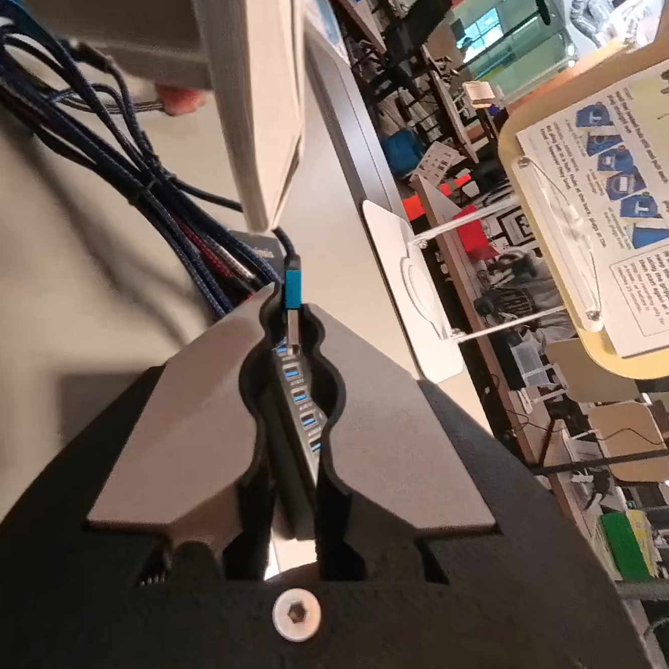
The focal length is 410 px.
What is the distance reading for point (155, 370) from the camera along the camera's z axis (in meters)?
0.093

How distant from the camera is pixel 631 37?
529.5 centimetres

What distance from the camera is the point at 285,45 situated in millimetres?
84

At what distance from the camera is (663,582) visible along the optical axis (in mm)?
540

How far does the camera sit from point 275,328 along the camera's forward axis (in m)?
0.127

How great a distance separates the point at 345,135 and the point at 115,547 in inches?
21.52

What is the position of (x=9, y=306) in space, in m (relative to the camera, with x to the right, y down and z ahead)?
(-0.116, -0.010, 0.133)

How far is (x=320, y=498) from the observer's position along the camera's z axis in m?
0.079

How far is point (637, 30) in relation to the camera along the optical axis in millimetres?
5005

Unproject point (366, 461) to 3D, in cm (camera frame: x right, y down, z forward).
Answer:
(0.5, 2.4, 7.7)

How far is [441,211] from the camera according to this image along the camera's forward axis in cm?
182.3

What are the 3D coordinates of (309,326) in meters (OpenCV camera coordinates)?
(-0.009, -0.002, 0.124)

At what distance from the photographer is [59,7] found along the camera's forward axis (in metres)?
0.082
